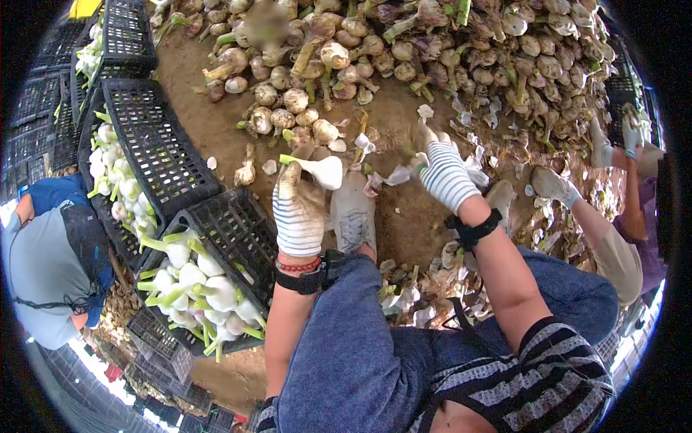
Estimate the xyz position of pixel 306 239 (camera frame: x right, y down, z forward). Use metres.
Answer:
(-0.040, 0.039, 0.289)

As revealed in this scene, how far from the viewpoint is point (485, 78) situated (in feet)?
1.081

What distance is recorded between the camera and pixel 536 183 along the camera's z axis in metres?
0.443

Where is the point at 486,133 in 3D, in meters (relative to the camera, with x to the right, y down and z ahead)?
(0.372, -0.189, 0.433)

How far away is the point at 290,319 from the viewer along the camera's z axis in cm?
29.2

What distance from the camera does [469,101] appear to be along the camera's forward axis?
394 mm

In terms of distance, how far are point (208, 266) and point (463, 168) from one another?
45.5 centimetres

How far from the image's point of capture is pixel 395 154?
46.0cm

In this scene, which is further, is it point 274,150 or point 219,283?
point 274,150

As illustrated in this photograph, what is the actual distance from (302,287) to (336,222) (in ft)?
0.662

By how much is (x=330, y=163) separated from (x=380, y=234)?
283 mm

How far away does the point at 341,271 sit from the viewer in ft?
1.128

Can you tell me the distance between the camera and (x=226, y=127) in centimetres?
48.1

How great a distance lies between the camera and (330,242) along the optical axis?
0.528 meters

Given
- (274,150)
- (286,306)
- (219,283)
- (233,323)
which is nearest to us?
(286,306)

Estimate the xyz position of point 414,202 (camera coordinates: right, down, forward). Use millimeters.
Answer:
(181, -17, 495)

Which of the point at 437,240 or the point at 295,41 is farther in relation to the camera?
the point at 437,240

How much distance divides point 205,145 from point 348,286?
1.612 ft

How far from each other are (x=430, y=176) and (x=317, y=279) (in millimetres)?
231

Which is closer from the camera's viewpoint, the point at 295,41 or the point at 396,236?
the point at 295,41

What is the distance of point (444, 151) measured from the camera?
31.5 centimetres

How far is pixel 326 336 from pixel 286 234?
0.455ft

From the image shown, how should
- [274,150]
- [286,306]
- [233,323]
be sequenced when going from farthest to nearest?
[274,150]
[233,323]
[286,306]
